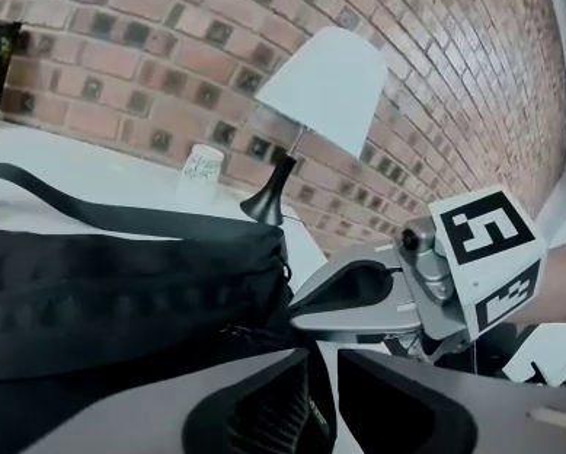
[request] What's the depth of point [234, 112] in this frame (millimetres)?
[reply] about 445 millimetres
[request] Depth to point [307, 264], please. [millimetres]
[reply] about 374 millimetres
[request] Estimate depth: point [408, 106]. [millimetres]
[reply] about 530 millimetres
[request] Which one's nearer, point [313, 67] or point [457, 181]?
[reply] point [313, 67]
